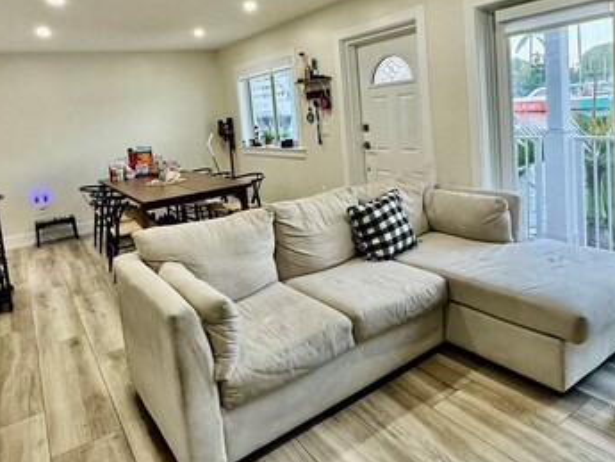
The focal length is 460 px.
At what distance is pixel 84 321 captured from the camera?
338 centimetres

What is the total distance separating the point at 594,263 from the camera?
251 centimetres

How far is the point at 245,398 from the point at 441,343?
1308 mm

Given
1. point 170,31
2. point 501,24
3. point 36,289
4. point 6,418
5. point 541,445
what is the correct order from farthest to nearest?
point 170,31
point 36,289
point 501,24
point 6,418
point 541,445

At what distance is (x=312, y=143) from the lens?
503cm

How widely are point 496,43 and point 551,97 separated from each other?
538mm

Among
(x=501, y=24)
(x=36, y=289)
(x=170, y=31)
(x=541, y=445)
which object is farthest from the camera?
(x=170, y=31)

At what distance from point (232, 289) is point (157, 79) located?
4.84 meters

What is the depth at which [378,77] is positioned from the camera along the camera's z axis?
165 inches

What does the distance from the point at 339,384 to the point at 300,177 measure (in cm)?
346

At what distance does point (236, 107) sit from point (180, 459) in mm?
5244

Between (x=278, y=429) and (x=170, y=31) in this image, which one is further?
(x=170, y=31)

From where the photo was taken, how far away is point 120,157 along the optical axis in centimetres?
617

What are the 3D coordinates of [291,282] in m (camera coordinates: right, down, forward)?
(-0.09, 0.26, 2.60)

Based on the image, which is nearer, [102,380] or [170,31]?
[102,380]

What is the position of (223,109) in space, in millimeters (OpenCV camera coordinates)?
(-1287, -1883, 6746)

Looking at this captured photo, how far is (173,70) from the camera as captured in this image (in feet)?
20.6

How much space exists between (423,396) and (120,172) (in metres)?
4.07

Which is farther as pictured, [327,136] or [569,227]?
[327,136]

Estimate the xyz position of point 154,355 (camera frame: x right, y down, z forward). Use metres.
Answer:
(-0.62, 0.48, 1.95)

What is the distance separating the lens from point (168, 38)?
17.2 feet

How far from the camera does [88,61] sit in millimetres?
5663

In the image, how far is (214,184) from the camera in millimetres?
4164
